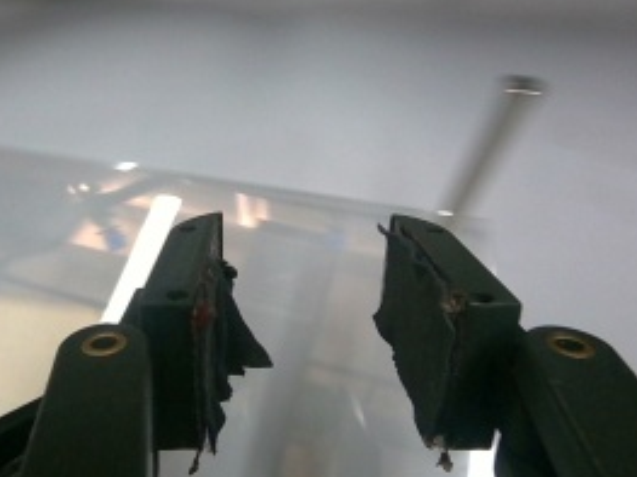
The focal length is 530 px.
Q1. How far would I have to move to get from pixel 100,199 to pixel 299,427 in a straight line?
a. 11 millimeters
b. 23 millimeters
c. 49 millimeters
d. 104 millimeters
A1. d.

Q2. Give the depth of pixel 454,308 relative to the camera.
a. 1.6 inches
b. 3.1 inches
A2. b.

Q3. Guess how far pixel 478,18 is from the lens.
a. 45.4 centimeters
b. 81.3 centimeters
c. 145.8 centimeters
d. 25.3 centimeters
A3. d.

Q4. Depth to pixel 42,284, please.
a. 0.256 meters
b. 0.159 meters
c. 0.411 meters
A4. b.

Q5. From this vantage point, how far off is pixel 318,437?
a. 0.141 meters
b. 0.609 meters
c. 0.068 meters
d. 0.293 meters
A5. a.

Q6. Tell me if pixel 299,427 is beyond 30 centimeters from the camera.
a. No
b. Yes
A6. a.

